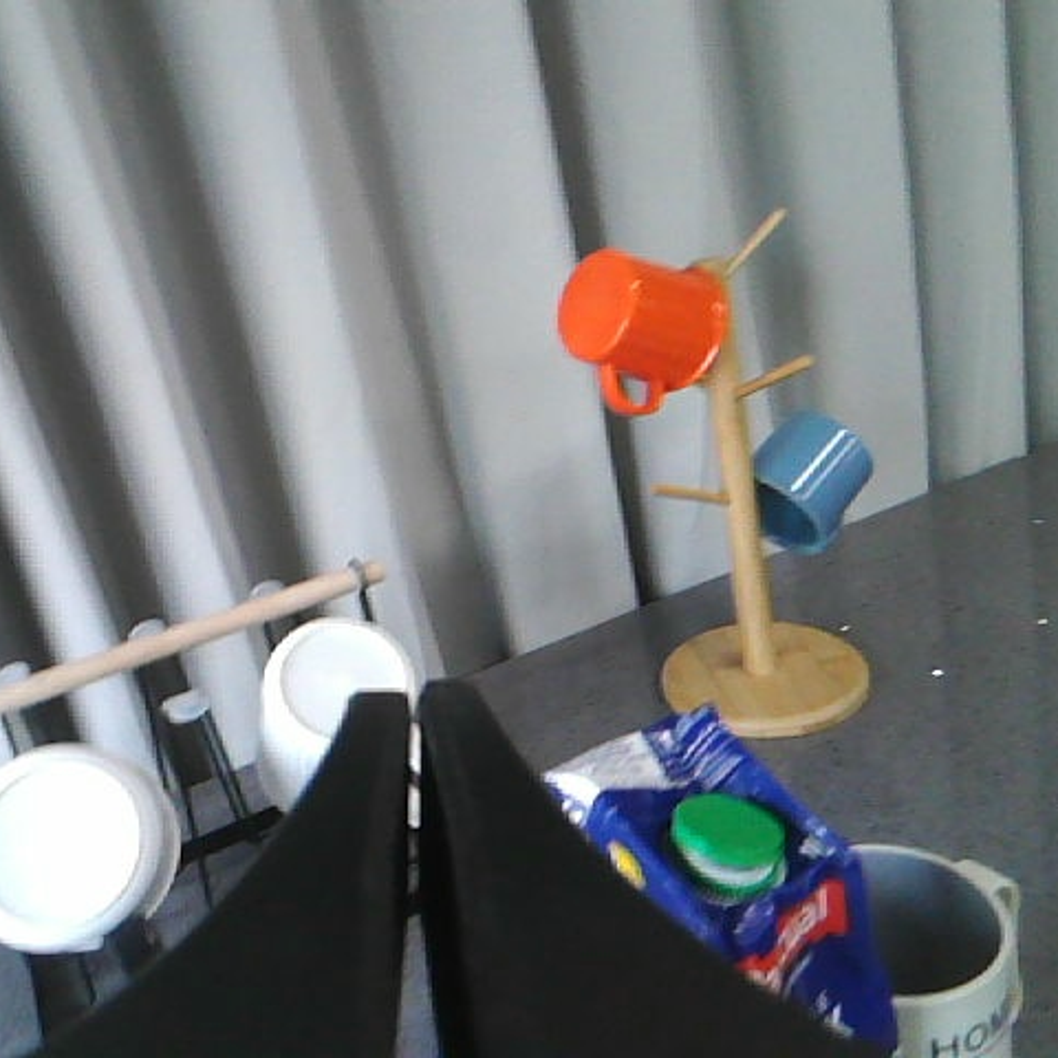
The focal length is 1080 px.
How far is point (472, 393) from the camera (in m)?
0.749
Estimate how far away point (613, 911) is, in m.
0.071
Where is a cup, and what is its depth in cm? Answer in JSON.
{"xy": [646, 320], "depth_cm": 58.0}
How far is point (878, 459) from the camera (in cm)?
85.5
